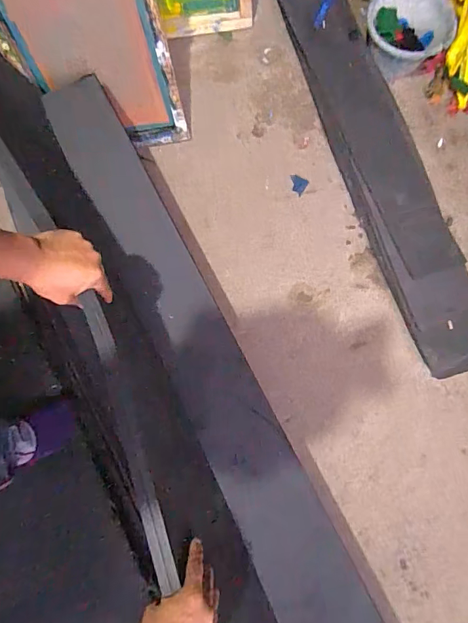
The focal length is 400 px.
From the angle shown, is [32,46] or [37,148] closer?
[32,46]

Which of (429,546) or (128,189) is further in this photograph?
(128,189)

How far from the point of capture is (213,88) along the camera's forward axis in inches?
42.22

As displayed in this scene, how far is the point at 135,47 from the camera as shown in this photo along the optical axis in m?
0.869

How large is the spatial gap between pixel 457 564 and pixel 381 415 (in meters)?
0.361

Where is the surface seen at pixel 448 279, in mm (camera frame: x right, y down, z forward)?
(556, -86, 973)

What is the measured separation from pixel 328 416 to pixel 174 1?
1186mm

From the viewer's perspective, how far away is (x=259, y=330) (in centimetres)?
105.1

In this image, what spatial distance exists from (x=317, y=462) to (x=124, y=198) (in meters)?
0.857

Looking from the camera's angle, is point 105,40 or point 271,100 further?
point 271,100

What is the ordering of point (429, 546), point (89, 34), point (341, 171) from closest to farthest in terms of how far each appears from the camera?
1. point (89, 34)
2. point (429, 546)
3. point (341, 171)

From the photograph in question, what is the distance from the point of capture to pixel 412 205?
1.024m

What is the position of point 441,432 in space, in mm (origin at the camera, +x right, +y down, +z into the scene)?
(525, 298, 991)

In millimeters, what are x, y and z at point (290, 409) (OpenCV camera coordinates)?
(152, 245, 1044)

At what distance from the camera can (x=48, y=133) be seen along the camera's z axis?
957 mm

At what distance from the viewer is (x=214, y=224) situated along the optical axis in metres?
1.100

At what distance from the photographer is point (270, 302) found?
1.054 metres

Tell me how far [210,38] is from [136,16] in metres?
0.344

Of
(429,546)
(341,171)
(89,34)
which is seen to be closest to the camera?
(89,34)

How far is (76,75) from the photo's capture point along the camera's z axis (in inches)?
35.85

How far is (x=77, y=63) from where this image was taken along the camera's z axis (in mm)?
889

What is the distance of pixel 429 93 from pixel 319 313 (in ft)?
2.417

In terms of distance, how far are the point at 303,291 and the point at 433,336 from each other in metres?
0.348
